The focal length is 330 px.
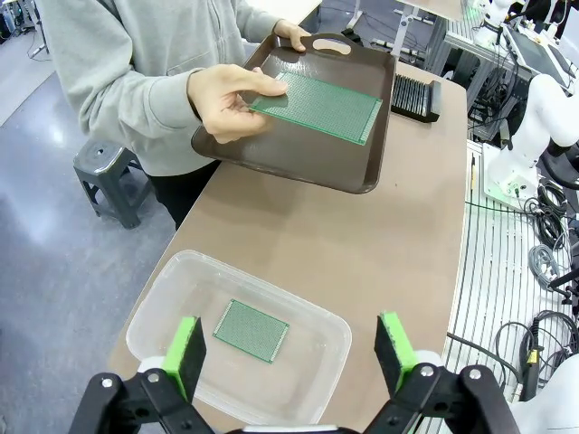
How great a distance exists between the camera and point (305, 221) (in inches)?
26.98

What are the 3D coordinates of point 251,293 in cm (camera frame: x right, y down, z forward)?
(-7.4, 13.7, 60.0)

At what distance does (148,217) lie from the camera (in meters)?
1.671

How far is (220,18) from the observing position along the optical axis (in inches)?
22.85

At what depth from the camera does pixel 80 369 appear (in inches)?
48.69

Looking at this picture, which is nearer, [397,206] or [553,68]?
[397,206]

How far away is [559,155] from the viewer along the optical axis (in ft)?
6.391

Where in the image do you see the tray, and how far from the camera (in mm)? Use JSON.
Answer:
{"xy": [298, 154], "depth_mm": 501}

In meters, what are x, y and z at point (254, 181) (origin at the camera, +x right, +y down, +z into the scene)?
(-0.081, -0.089, 0.731)

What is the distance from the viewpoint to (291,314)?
58.5 cm

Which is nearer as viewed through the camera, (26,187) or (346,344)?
(346,344)

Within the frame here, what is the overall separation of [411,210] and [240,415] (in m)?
0.556

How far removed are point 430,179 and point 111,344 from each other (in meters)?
1.503

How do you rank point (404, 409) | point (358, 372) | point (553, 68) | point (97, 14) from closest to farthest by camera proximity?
1. point (404, 409)
2. point (97, 14)
3. point (358, 372)
4. point (553, 68)

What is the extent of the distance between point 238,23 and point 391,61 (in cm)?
37.5

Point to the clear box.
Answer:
[149,312]

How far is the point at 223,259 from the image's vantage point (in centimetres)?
63.4

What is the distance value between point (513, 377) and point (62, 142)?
2759 millimetres

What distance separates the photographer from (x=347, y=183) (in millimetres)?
472
